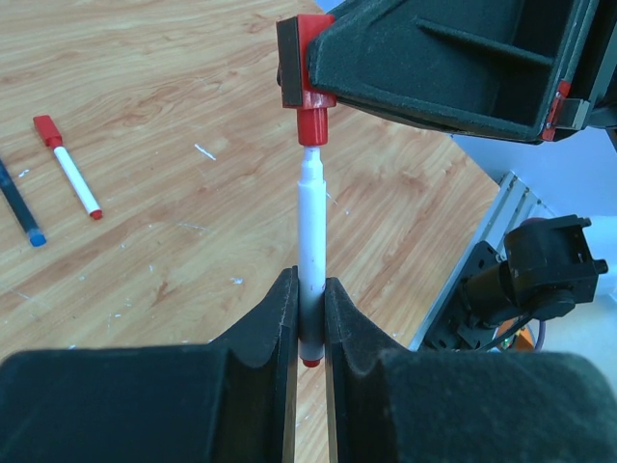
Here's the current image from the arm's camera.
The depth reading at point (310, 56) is nine centimetres.
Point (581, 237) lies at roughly thirty-four centimetres from the camera.
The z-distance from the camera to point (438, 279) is forty-six centimetres.
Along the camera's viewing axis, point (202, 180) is thirty-eight centimetres out.
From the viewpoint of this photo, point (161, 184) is thirty-five centimetres away.
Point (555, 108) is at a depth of twelve centimetres.
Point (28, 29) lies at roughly thirty-seven centimetres from the camera.
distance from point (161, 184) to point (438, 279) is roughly thirty-three centimetres
